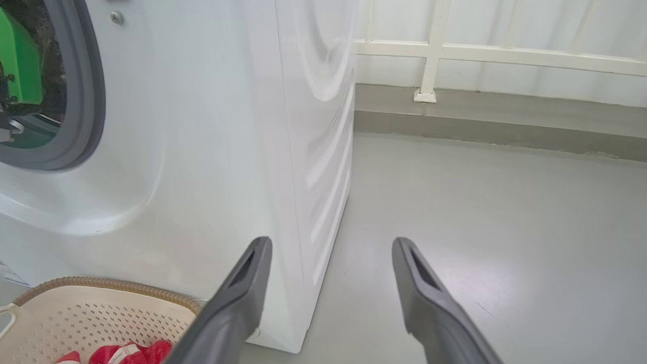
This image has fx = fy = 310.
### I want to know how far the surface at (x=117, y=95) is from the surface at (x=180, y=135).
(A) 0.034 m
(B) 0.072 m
(B) 0.072 m

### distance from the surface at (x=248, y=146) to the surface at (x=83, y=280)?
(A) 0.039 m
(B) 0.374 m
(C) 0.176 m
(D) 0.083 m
(B) 0.374 m

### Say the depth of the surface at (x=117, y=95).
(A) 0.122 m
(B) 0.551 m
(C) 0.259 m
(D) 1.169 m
(C) 0.259 m

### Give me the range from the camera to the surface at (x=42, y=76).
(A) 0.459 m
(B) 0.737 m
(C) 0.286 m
(C) 0.286 m

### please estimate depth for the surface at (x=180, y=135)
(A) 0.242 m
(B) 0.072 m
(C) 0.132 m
(A) 0.242 m

